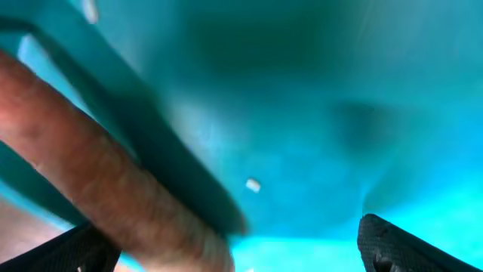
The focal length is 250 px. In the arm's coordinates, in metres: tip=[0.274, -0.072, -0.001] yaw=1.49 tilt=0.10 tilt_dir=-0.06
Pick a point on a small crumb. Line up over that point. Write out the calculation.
Small crumb: at (253, 185)
Going straight down, the gripper lands at: (240, 207)
Gap right in the picture: about 0.005 m
Gap up in the picture: about 0.012 m
Picture right, in the arm's axes = (cos(yaw), sin(yaw)) = (cos(1.49), sin(1.49)) = (0.081, 0.997)
Picture up, in the arm's axes = (-sin(yaw), cos(yaw)) = (-0.997, 0.081)
Move = gap right * picture right + gap up * picture up = 0.005 * (0.081, 0.997) + 0.012 * (-0.997, 0.081) = (-0.012, 0.006) m
Target = tip + move = (0.274, -0.072) + (-0.012, 0.006) = (0.262, -0.066) m
Length of the move = sqrt((-0.012)^2 + 0.006^2) = 0.013 m
Already lined up (within 0.02 m)? 0.013 < 0.02, so yes
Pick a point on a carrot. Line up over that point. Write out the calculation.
Carrot: at (50, 133)
Going straight down, the gripper lands at: (240, 207)
Gap right in the picture: about -0.048 m
Gap up in the picture: about 0.046 m
Picture right, in the arm's axes = (cos(yaw), sin(yaw)) = (cos(1.49), sin(1.49)) = (0.081, 0.997)
Picture up, in the arm's axes = (-sin(yaw), cos(yaw)) = (-0.997, 0.081)
Move = gap right * picture right + gap up * picture up = -0.048 * (0.081, 0.997) + 0.046 * (-0.997, 0.081) = (-0.050, -0.044) m
Target = tip + move = (0.274, -0.072) + (-0.050, -0.044) = (0.224, -0.116) m
Length of the move = sqrt((-0.050)^2 + (-0.044)^2) = 0.067 m
Already lined up (within 0.02 m)? 0.067 >= 0.02, so no
